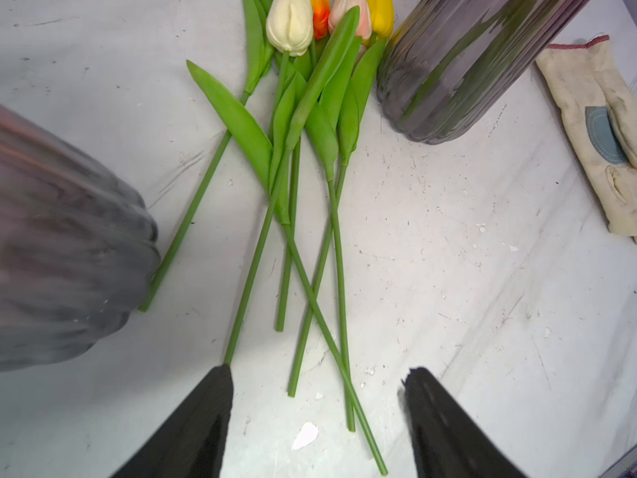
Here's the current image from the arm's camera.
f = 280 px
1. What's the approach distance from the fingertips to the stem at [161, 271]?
8.8 cm from the fingertips.
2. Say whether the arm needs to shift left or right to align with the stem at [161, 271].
Hmm, left.
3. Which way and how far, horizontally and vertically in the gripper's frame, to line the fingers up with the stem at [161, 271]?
You'd move 10.6 cm left and 2.1 cm down.
